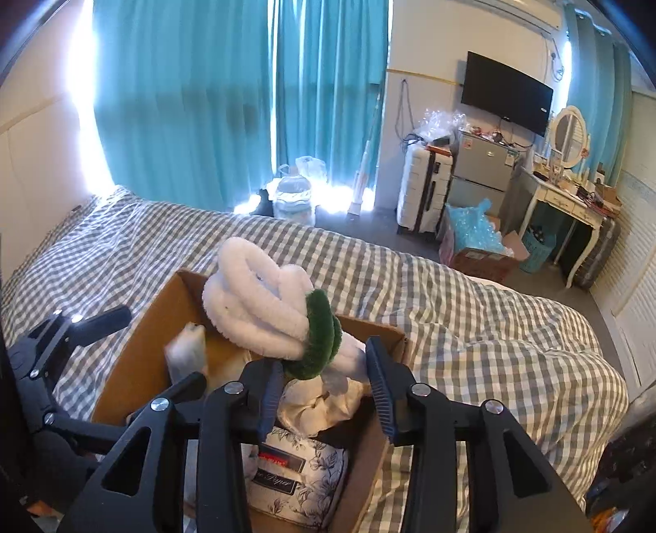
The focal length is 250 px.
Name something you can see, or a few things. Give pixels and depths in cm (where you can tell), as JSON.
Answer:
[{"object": "floral tissue pack", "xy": [295, 480], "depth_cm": 15.0}, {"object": "box", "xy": [164, 324], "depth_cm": 20.4}, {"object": "checked bedspread", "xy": [472, 320], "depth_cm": 32.7}, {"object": "green band", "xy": [319, 336]}]

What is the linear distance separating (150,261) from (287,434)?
39.0 centimetres

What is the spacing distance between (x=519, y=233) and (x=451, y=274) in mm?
1489

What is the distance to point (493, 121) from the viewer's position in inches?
49.34

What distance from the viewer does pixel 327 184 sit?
6.659ft

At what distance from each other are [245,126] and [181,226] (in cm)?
147.7

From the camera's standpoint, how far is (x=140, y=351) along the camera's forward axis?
174mm

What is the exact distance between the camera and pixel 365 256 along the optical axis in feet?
1.274

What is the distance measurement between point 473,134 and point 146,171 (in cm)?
183.7

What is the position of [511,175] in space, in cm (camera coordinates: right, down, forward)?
(117.3, -63.7, 121.1)

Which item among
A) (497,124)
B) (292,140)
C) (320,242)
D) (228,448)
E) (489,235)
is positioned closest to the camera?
(228,448)

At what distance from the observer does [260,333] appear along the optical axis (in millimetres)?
79

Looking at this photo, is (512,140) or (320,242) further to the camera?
(512,140)

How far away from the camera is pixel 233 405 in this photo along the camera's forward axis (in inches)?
2.51

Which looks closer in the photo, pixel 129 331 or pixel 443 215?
pixel 129 331

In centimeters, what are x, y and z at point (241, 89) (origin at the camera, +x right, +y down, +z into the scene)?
(-58.7, -127.3, 131.3)

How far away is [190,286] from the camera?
221 mm

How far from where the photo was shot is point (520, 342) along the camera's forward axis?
233 mm
